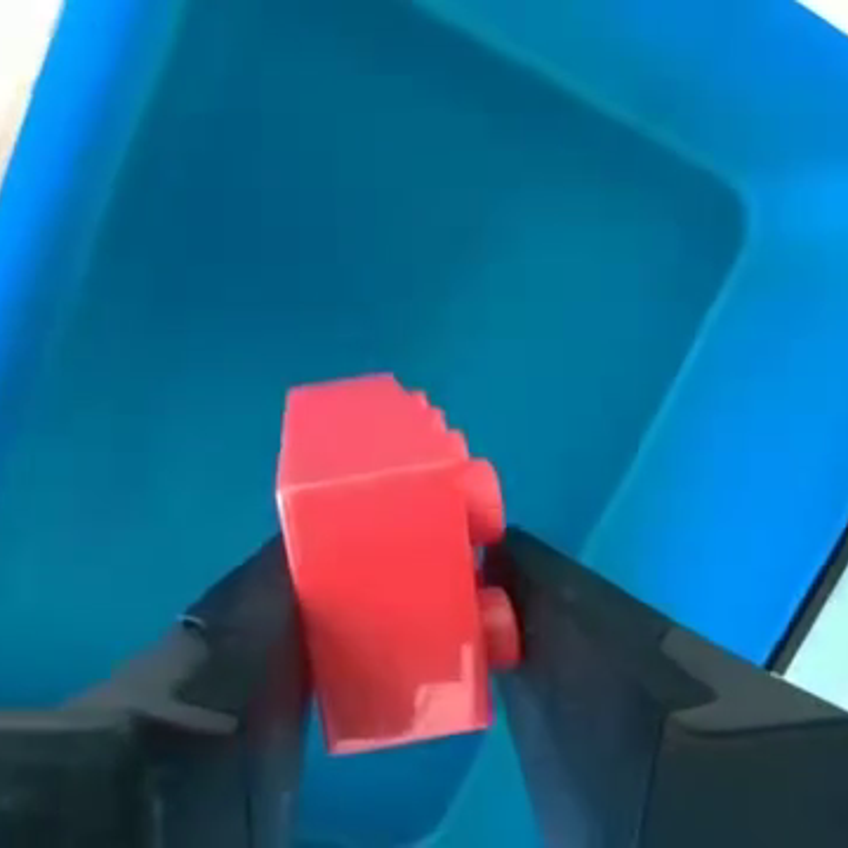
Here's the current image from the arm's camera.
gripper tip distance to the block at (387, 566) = 2.7 centimetres
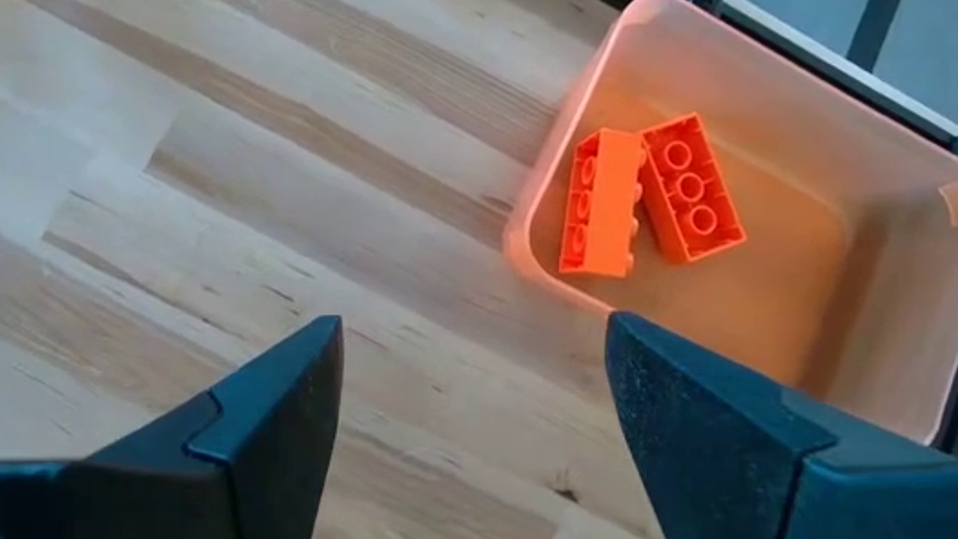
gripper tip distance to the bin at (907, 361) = 25.5 centimetres
